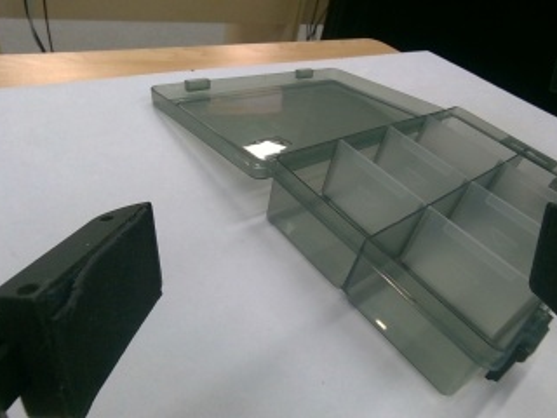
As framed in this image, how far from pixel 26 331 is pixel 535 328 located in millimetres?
170

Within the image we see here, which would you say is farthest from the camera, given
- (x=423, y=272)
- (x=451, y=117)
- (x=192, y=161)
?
(x=451, y=117)

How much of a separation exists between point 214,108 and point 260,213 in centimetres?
11.4

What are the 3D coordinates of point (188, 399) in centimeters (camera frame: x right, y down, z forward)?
(-3.2, 6.9, 13.8)

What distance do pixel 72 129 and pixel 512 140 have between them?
0.306 metres

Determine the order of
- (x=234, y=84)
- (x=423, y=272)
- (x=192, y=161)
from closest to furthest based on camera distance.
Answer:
(x=423, y=272) → (x=192, y=161) → (x=234, y=84)

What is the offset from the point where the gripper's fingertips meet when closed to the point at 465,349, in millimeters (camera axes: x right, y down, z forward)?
(50, 49, 21)

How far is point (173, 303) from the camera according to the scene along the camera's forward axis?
166mm

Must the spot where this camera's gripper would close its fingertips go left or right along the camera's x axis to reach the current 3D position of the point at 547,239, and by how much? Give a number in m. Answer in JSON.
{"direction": "right", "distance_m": 0.048}

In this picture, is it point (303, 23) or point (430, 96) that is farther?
point (303, 23)

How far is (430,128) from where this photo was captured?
27.1 cm

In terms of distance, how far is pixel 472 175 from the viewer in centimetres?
25.6

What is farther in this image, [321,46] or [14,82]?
[321,46]

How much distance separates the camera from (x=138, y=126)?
262mm

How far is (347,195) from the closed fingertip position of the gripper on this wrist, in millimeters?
115

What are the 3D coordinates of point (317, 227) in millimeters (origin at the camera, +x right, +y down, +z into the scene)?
(19, 9, 182)

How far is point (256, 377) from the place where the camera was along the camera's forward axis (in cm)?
14.8

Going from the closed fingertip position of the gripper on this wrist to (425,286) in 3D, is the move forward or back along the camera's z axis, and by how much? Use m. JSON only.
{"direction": "forward", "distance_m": 0.031}

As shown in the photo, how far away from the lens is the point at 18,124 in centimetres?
23.8

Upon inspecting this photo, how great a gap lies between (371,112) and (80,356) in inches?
12.35

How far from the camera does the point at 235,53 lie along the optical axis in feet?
1.501

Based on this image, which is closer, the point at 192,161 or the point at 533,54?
the point at 192,161

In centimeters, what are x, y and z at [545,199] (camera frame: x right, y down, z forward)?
(16.7, -0.6, 22.3)

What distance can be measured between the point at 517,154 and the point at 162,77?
28.7 cm

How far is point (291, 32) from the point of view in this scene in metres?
1.788

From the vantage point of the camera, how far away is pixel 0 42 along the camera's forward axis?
4.209 ft

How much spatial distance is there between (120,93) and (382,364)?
259mm
